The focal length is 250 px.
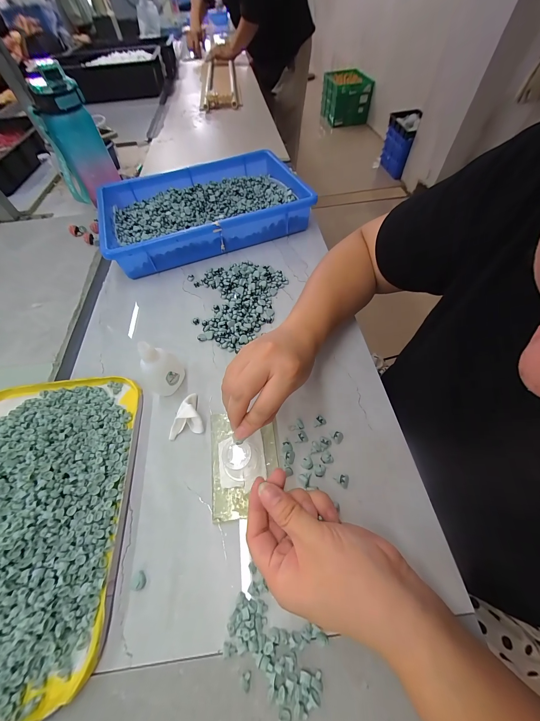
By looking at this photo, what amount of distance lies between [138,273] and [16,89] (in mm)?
620

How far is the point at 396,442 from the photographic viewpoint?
10.43 inches

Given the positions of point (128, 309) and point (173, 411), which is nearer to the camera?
point (173, 411)

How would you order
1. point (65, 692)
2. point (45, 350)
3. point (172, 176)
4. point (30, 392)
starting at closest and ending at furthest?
1. point (65, 692)
2. point (30, 392)
3. point (45, 350)
4. point (172, 176)

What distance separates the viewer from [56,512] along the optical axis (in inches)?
9.01

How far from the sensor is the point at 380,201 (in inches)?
88.26

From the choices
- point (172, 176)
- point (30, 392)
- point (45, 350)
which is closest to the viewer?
point (30, 392)

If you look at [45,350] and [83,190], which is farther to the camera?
[83,190]

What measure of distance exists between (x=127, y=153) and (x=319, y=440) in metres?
1.01

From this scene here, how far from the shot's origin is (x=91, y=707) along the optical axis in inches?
7.19

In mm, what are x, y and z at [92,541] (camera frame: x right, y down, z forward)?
(-160, 163, 224)

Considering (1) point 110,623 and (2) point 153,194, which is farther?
(2) point 153,194

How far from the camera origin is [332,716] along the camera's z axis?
173mm

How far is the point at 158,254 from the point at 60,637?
446 millimetres

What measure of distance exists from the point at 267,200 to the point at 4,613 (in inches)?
25.18

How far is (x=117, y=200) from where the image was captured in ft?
1.69

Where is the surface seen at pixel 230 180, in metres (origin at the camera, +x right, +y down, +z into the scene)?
(-0.087, -0.397, 0.551)

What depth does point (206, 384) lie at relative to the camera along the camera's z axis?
320 mm

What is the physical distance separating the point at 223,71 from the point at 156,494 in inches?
84.15

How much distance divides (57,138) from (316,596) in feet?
2.51

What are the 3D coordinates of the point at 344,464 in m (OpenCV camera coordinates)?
(0.077, 0.108, 0.260)

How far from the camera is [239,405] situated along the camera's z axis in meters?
0.21

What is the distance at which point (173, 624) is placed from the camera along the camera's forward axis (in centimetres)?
20.4
